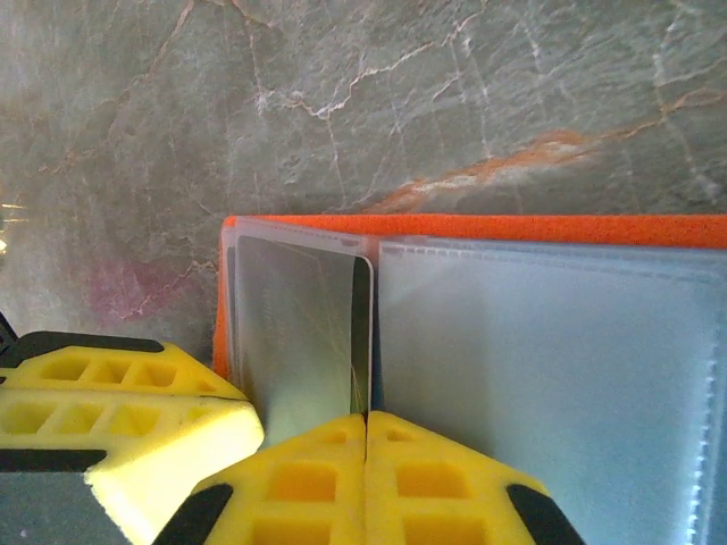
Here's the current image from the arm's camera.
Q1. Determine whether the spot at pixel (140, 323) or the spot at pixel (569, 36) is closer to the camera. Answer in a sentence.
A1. The spot at pixel (569, 36) is in front.

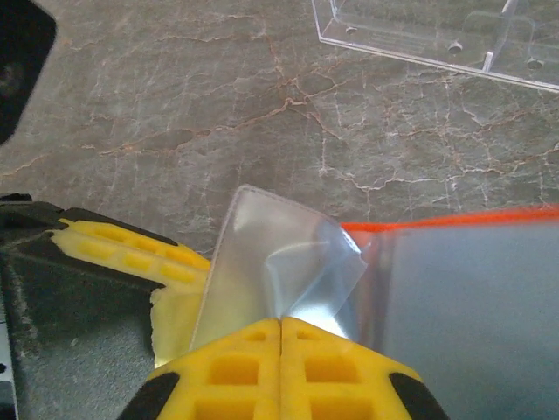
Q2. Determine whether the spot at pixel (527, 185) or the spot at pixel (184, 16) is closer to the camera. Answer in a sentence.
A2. The spot at pixel (527, 185) is in front.

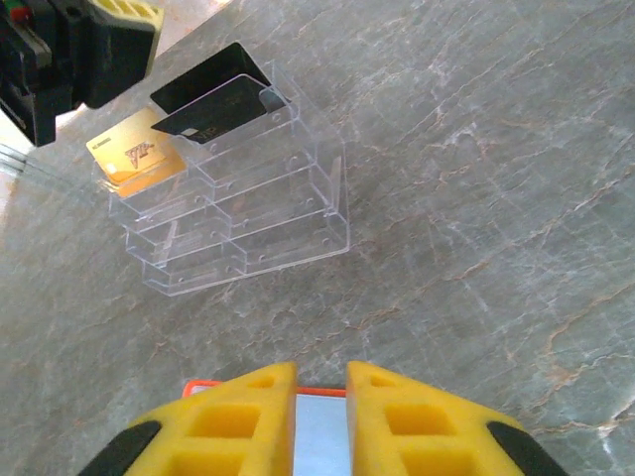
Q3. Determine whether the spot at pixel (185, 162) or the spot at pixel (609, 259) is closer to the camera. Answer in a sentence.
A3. The spot at pixel (609, 259) is in front.

